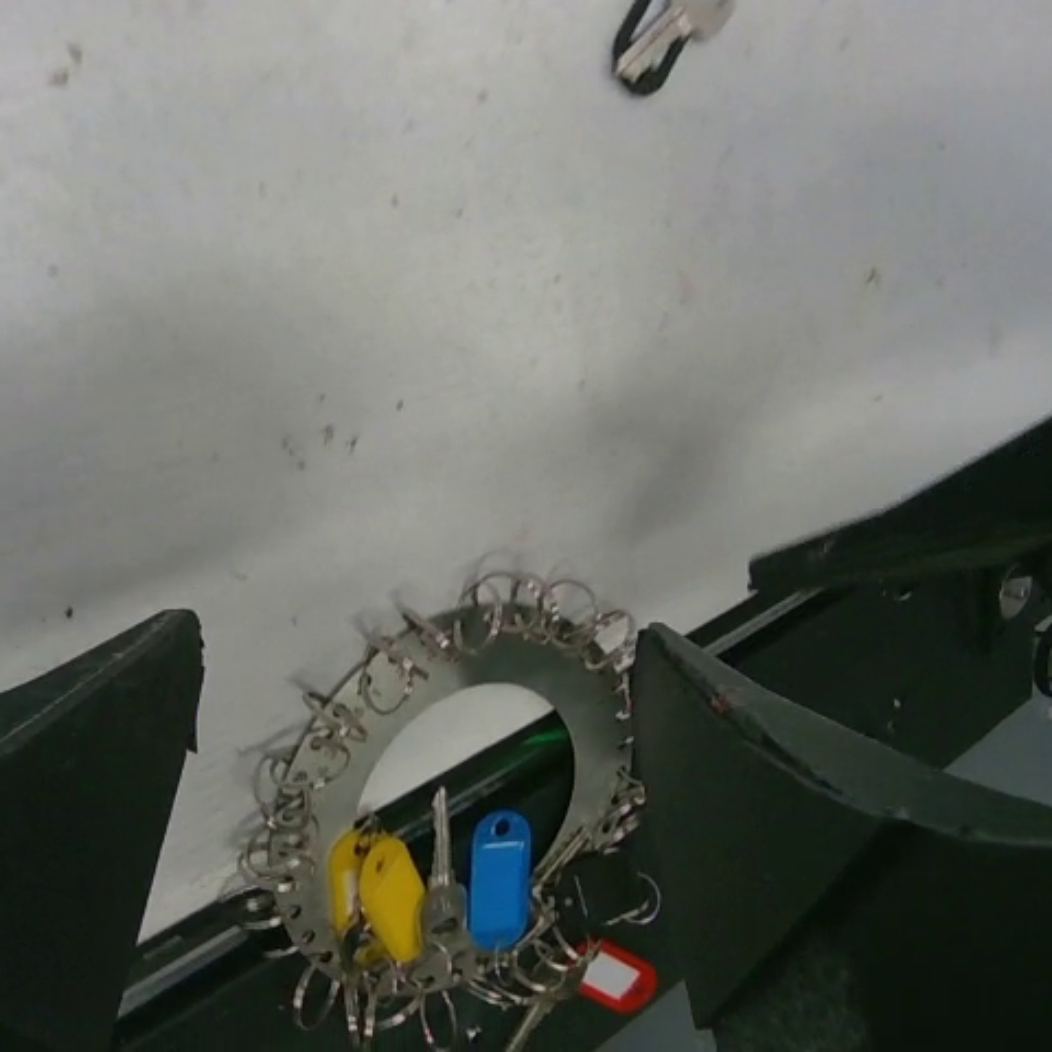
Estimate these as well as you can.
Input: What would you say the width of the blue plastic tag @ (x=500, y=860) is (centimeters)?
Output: 2 cm.
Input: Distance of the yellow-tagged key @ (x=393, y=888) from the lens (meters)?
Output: 0.27 m.
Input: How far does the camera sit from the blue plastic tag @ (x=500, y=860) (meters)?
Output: 0.29 m.
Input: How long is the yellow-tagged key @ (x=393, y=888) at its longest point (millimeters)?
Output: 38 mm.
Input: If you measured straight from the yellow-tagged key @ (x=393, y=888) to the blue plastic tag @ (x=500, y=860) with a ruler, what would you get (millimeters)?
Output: 43 mm.
